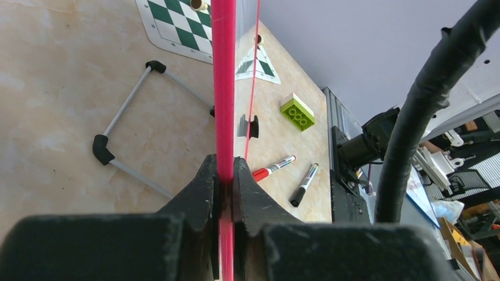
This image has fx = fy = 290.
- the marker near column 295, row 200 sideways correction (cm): right 9.8
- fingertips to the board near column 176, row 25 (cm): 33.7
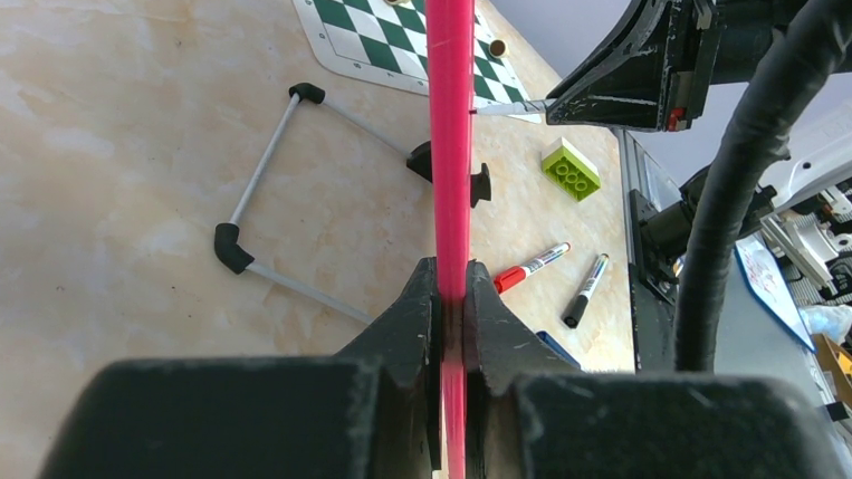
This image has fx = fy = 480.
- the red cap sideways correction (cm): right 4.8
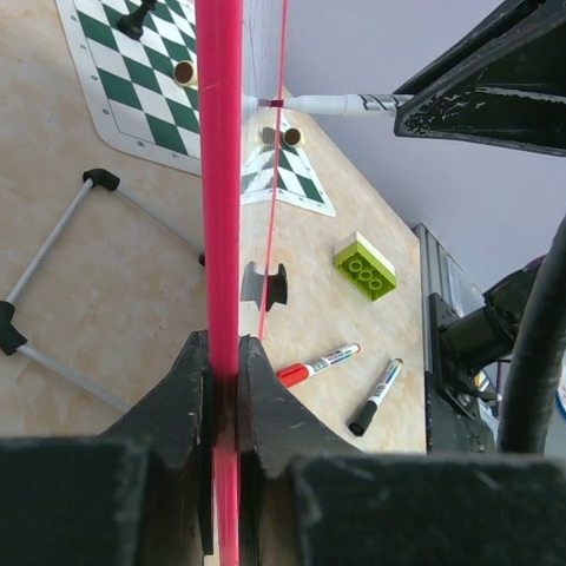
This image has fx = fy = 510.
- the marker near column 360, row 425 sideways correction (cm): right 10.4
